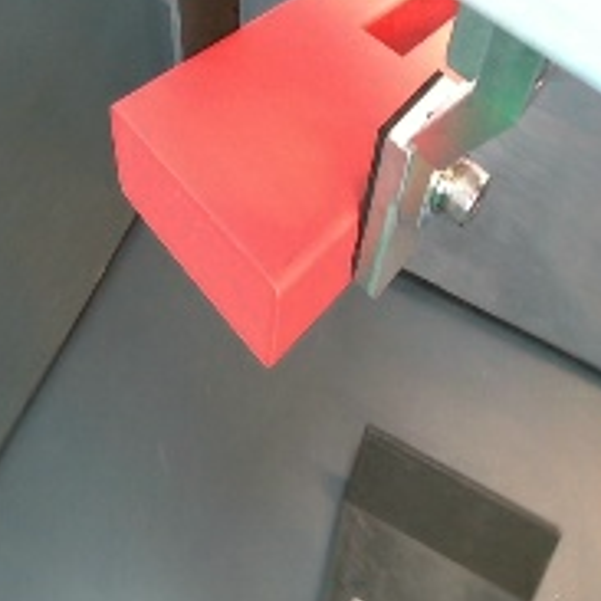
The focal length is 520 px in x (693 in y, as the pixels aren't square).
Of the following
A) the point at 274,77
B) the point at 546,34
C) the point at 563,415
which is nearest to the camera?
the point at 546,34

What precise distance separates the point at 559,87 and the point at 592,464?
204 mm

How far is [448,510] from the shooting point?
0.325 meters

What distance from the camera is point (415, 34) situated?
0.644 ft

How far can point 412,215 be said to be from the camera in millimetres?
120

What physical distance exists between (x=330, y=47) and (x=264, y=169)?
5.0 cm

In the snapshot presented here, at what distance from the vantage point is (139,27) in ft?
1.323

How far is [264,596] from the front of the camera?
12.15 inches

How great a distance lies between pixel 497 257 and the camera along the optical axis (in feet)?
1.331

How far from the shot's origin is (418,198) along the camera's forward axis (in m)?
0.117

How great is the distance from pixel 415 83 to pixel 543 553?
0.254m

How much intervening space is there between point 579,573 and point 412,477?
4.85 inches

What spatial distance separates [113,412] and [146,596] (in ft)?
0.296

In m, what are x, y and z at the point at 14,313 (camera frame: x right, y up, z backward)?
(-0.184, -0.007, -0.315)

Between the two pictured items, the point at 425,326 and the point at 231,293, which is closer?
the point at 231,293

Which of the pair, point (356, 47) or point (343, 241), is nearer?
point (343, 241)

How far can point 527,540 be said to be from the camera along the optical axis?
32.0 centimetres

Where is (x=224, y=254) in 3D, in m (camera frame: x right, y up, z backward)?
(-0.018, 0.008, -0.122)

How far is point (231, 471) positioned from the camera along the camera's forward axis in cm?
33.5

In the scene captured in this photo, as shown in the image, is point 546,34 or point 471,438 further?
point 471,438

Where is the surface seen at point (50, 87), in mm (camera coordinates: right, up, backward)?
(-174, 112, -338)

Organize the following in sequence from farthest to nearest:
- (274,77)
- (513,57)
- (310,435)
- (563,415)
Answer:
1. (563,415)
2. (310,435)
3. (274,77)
4. (513,57)

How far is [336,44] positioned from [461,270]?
27.5 cm
